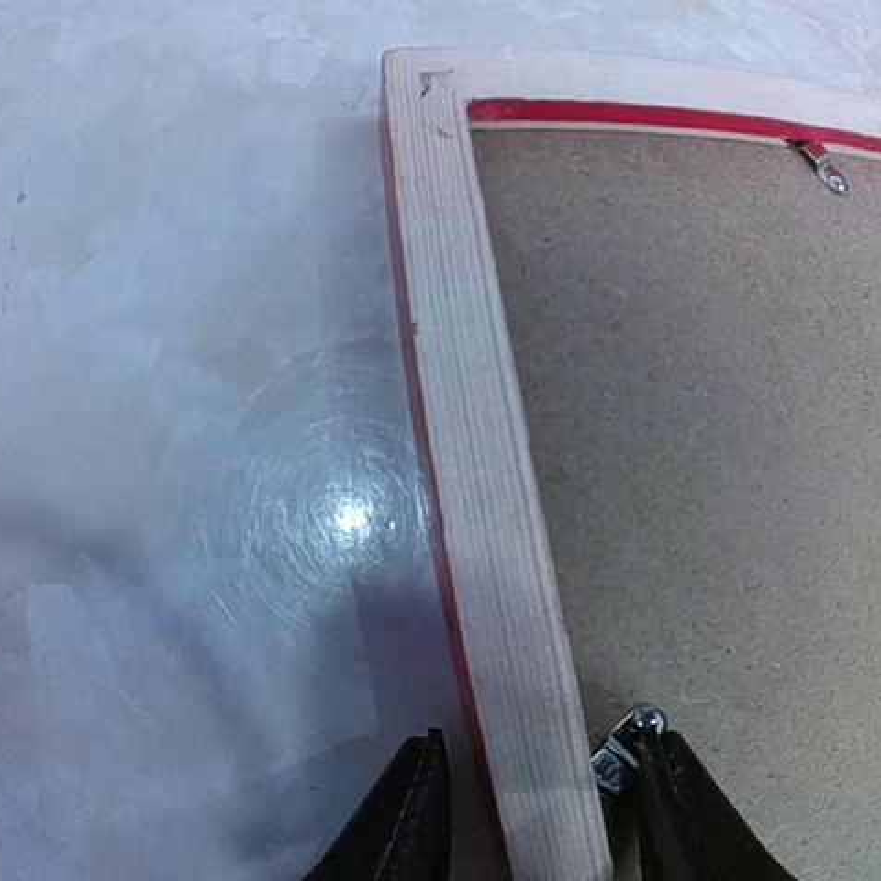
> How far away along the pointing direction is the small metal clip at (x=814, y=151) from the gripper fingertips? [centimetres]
Measured along the approach axis, the fingertips are short of the small metal clip at (x=814, y=151) by 9.9 centimetres.
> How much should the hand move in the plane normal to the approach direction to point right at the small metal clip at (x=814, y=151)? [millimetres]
In the end effector's frame, pointing the fingers straight at the small metal clip at (x=814, y=151) calls for a shift of 71 millimetres to the right and 90 millimetres up.
